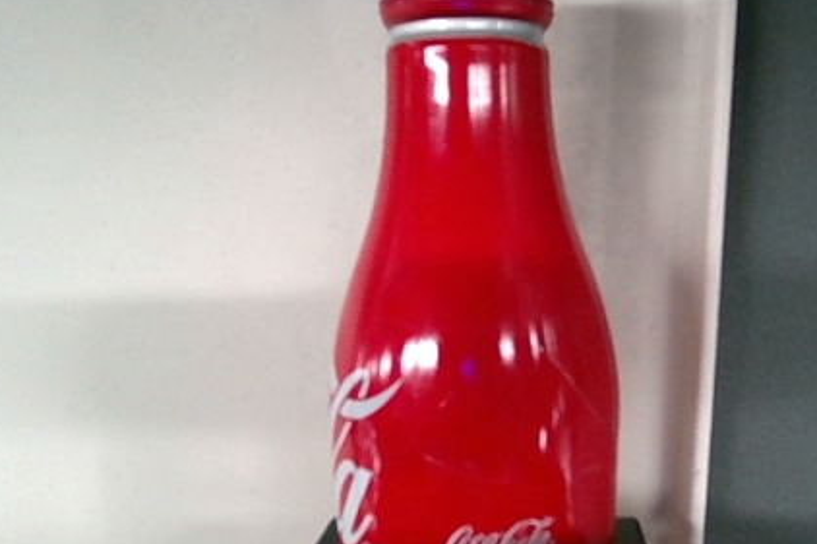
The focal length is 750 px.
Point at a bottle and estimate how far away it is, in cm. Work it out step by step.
Pixel: (477, 364)
Endpoints: (339, 331), (608, 331)
Span in pixels = 608 - 339 = 269 px
True span ~ 4.3 cm
Distance = focal length * true span / span in pixels = 750 * 4.3 / 269 = 12.0 cm
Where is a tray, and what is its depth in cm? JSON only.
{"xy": [140, 35], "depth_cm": 17.9}
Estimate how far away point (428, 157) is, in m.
0.112
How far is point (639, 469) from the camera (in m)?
0.175
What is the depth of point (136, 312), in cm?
18.6
